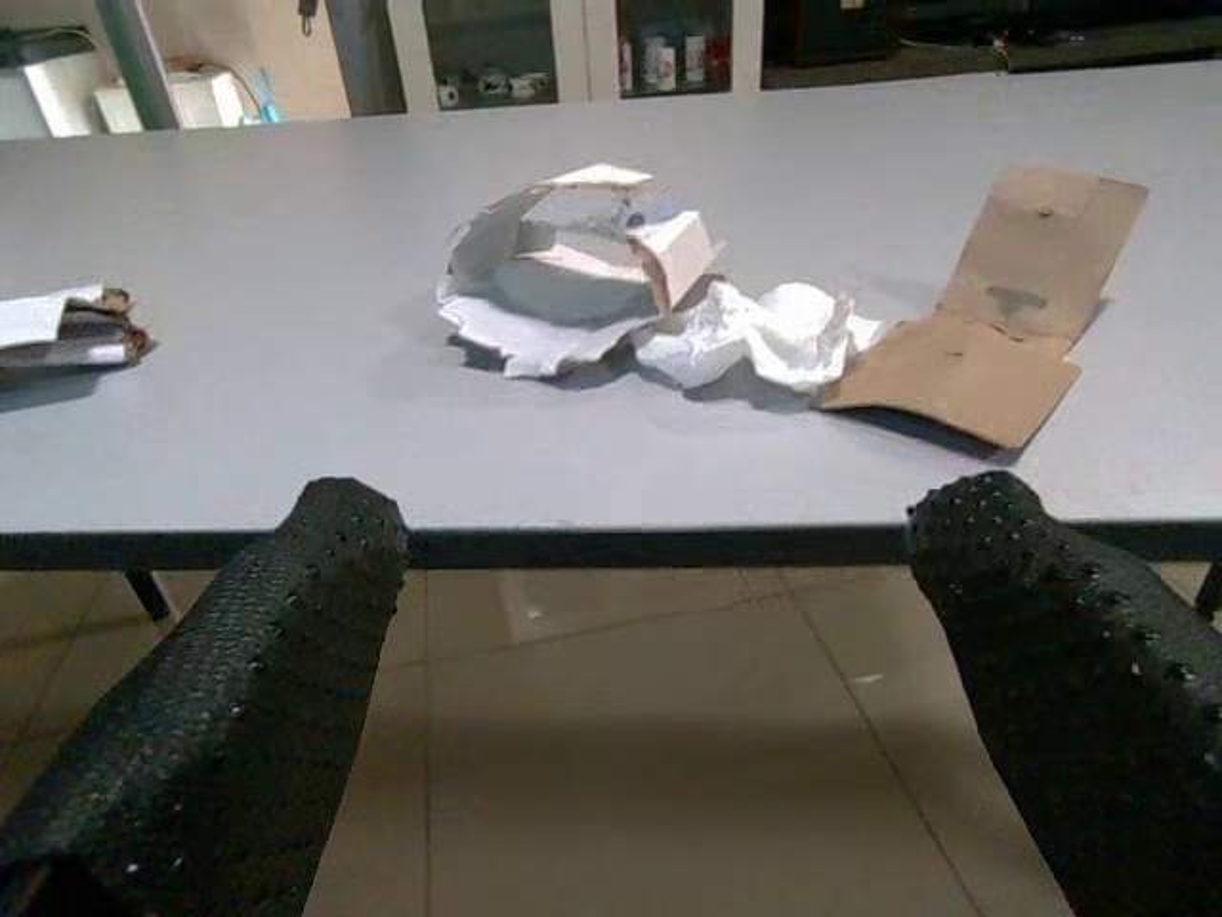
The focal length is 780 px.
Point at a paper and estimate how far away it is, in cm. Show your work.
Position in the image: (799, 335)
Edge pixels: (642, 330), (871, 341)
Apparent size = sqrt((871 - 642)^2 + (341 - 330)^2) = 229 px
Physical size: about 8.6 cm
Depth = focal length * physical size / apparent size = 780 * 8.6 / 229 = 29.3 cm
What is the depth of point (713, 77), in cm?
153.3
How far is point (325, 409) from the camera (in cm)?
28.2
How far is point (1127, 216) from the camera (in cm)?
29.1
